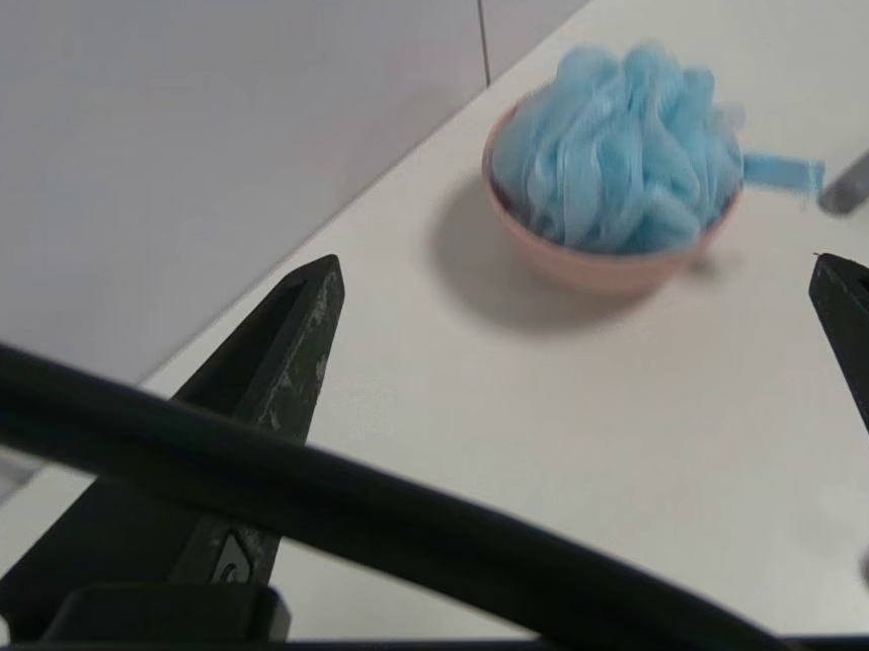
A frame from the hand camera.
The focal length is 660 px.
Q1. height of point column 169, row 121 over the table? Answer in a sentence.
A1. It's 0.135 m up.

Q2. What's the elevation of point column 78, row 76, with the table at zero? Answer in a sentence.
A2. Its height is 0.178 m.

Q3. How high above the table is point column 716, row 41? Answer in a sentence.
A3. It's 0.000 m up.

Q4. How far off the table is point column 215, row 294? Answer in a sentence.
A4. Its height is 0.020 m.

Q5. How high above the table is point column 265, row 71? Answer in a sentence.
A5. Its height is 0.127 m.

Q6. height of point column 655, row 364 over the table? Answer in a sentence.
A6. Its height is 0.000 m.

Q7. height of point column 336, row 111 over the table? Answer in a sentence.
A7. Its height is 0.074 m.

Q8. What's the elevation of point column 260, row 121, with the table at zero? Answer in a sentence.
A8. It's 0.103 m up.

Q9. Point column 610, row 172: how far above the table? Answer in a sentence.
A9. It's 0.101 m up.

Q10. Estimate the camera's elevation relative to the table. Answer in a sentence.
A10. The camera is at 0.352 m.

